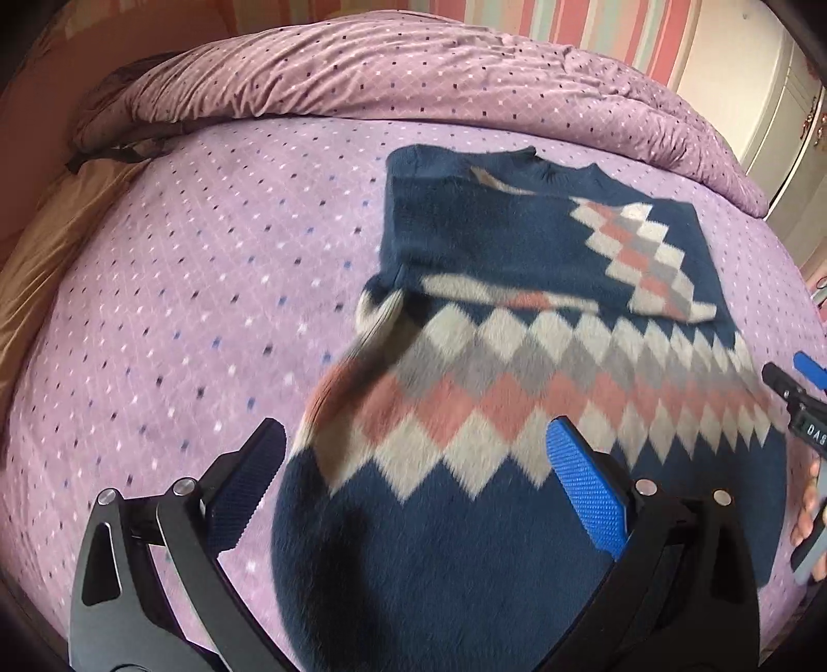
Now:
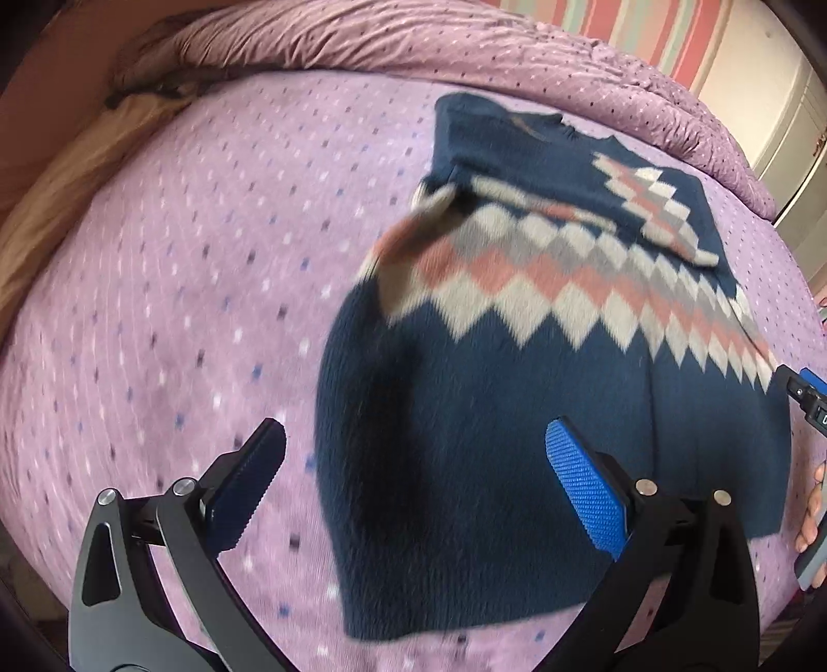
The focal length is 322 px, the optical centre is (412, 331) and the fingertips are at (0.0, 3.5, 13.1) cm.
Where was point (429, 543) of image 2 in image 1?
[388, 669]
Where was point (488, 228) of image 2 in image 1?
[443, 344]
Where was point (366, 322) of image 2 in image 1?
[307, 497]
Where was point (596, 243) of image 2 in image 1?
[573, 332]
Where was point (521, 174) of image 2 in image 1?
[482, 262]
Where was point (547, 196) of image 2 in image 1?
[515, 285]
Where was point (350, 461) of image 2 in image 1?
[308, 625]
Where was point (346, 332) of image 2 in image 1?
[289, 506]
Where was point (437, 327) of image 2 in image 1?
[381, 491]
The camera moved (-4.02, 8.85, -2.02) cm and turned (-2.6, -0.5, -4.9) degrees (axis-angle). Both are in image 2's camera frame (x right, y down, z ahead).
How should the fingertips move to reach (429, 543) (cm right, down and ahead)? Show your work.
In image 1: (388, 669)
Lens distortion: too large to triangulate
Depth by eye ≈ 14.2 cm
Right of the camera ≈ 0.9 cm
Down from the camera ≈ 11.1 cm
Offset = (right, down, depth) - fingertips = (0.9, 11.1, 14.2) - (0.0, 3.5, 13.1) = (0.9, 7.6, 1.1) cm
Would the fingertips close on that exact spot? no
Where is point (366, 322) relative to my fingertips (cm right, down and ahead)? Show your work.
In image 1: (307, 497)
Lens distortion: too large to triangulate
Depth by eye ≈ 18.5 cm
Right of the camera = (x - centre x) * depth / focal length = (366 - 412) * 18.5 / 322 = -2.6 cm
Down from the camera = (y - centre y) * depth / focal length = (322 - 331) * 18.5 / 322 = -0.5 cm
Offset = (right, down, depth) - fingertips = (-2.6, -0.5, 18.5) - (0.0, 3.5, 13.1) = (-2.6, -4.0, 5.4) cm
Would the fingertips close on that exact spot? no
